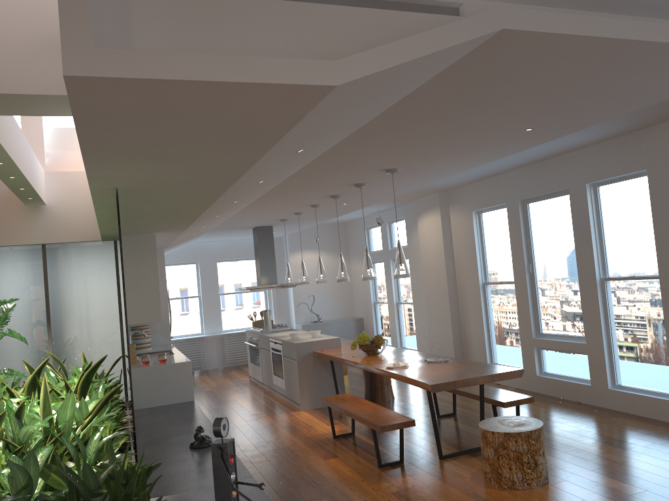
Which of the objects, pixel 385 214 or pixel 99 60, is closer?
pixel 99 60

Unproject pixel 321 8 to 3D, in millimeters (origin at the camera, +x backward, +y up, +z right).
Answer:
(-2179, 913, -48)

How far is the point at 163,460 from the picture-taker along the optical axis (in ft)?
14.0

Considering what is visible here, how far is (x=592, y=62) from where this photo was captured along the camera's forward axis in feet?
9.22

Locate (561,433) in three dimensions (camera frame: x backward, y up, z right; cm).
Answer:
(-526, -166, 206)

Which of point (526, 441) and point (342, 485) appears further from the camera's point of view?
point (342, 485)

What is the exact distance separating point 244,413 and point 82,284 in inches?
98.3

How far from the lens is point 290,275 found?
8.57m

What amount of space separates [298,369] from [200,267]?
16.8 feet

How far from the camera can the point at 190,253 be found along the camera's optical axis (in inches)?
454

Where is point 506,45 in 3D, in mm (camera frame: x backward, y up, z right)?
(-2490, 883, 740)

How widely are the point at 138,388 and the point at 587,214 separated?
5.11 metres

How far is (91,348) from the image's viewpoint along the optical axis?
672cm

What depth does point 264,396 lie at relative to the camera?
824 cm

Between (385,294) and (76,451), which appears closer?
(76,451)

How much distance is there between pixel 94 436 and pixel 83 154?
1.69 meters

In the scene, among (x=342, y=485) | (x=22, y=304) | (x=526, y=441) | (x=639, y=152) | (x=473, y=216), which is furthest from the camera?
(x=473, y=216)

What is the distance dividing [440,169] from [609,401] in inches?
117

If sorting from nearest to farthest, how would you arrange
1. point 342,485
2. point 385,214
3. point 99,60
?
point 99,60, point 342,485, point 385,214

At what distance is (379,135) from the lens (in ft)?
12.8

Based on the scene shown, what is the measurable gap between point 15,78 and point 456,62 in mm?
2041

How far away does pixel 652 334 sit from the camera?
216 inches

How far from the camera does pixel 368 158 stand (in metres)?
4.67
